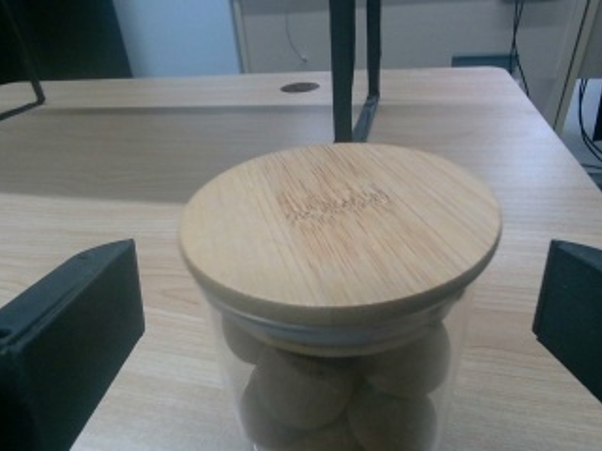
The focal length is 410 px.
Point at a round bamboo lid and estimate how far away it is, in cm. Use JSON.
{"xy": [337, 233], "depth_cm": 8.2}
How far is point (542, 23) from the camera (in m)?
1.345
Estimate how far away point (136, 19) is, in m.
1.595
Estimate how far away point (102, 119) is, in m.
0.473
